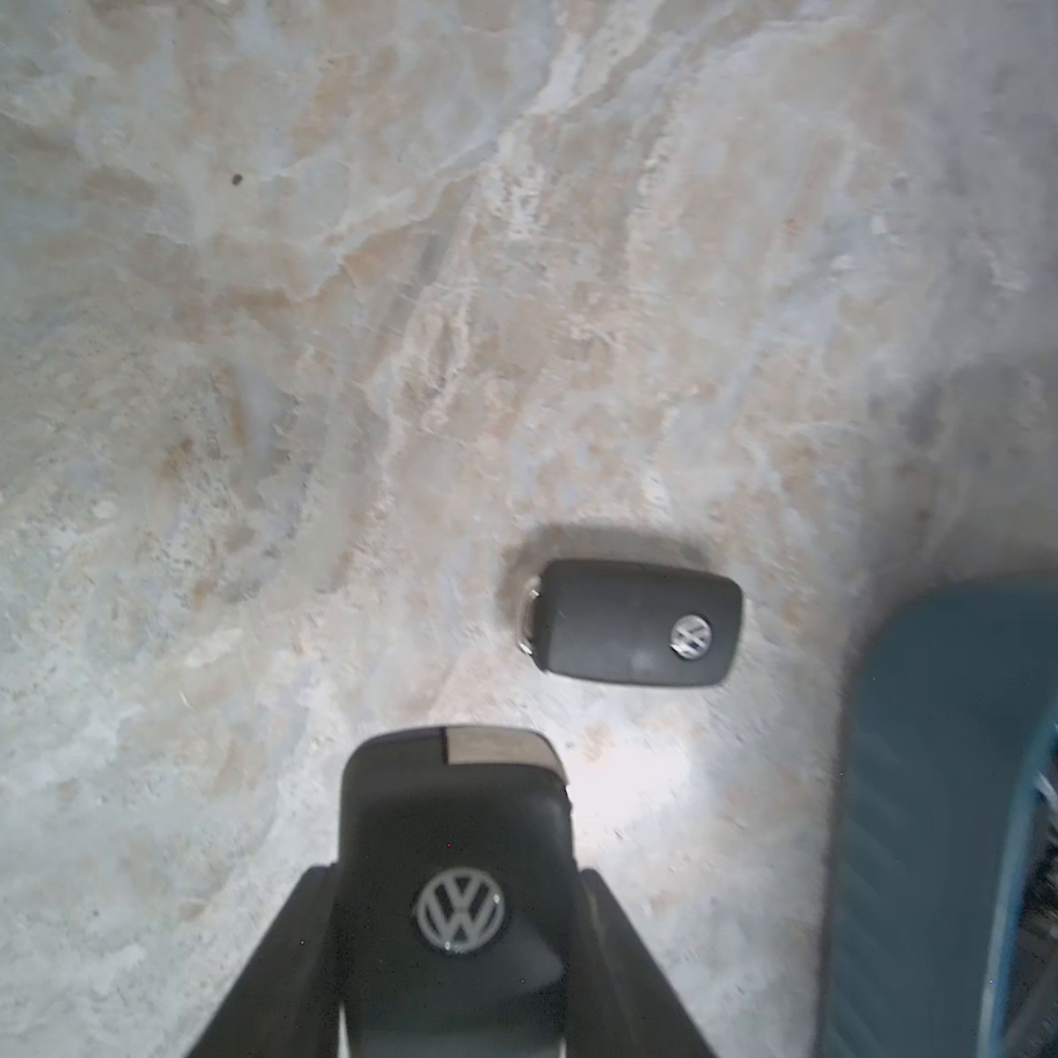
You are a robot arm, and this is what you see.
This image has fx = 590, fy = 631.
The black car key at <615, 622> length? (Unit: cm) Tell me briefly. My estimate is 6.4 cm.
